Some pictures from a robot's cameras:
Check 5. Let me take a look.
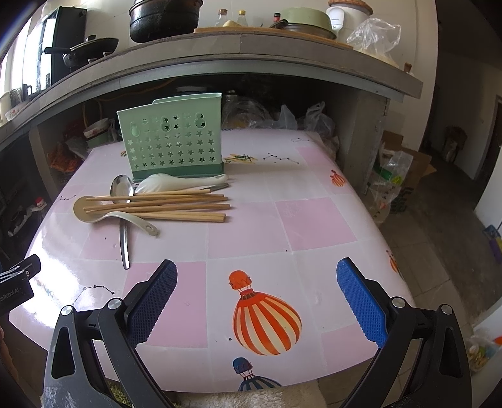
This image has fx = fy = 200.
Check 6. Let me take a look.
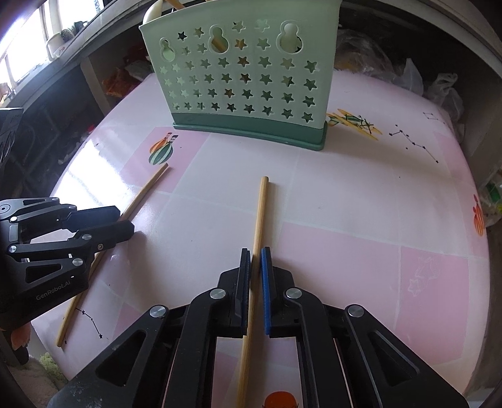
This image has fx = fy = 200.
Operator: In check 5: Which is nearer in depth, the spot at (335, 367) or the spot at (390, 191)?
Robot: spot at (335, 367)
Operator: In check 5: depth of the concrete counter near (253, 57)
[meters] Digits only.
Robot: 0.396
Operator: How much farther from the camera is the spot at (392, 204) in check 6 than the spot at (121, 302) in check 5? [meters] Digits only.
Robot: 0.074
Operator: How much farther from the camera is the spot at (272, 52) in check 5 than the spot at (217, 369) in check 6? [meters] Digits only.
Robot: 0.293
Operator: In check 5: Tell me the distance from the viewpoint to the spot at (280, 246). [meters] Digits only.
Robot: 0.230
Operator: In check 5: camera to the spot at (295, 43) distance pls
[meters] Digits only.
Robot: 0.365
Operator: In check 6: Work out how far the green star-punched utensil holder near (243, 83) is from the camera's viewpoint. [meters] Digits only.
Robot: 0.149
